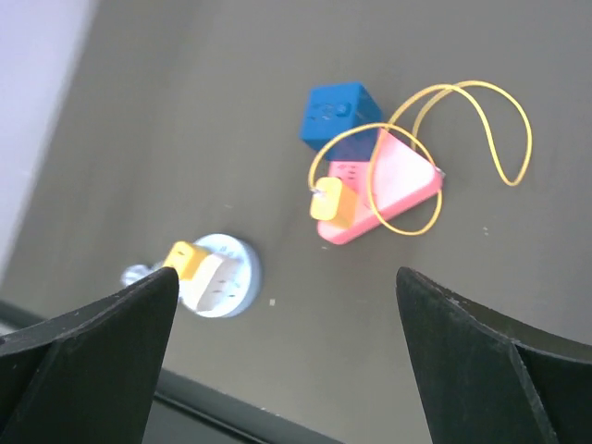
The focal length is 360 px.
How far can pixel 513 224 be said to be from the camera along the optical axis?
1.160ft

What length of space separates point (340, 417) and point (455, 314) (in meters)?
0.330

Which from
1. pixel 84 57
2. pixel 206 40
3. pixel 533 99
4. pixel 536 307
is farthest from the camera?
pixel 84 57

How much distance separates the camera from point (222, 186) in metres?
0.501

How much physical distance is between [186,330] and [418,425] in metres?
0.294

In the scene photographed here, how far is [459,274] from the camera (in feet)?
1.189

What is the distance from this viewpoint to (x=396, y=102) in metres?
0.430

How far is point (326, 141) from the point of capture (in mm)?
361

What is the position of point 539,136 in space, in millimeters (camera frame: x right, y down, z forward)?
(246, -90, 362)

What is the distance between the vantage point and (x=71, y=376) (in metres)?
0.077

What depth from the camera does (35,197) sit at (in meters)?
0.662

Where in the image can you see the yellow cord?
(491, 141)

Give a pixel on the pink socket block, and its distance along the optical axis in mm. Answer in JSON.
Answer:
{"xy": [400, 180], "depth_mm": 362}

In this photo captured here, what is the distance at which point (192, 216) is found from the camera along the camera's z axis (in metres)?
0.509

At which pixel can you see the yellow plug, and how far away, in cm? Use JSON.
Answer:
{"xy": [332, 203], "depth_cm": 35.4}

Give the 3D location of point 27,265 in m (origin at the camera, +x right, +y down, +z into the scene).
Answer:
(-0.470, 0.071, 0.627)

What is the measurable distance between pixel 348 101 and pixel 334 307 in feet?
0.716

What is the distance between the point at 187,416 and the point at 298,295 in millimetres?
206

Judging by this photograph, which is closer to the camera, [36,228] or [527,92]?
[527,92]
